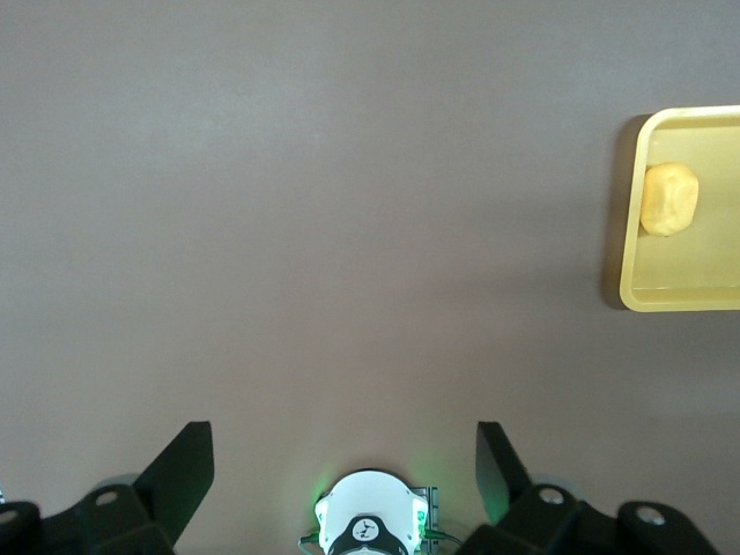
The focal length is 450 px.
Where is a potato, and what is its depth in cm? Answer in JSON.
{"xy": [672, 184], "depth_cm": 53.9}
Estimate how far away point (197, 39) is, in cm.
54.9
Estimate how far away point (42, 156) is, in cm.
59.5
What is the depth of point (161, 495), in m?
0.116
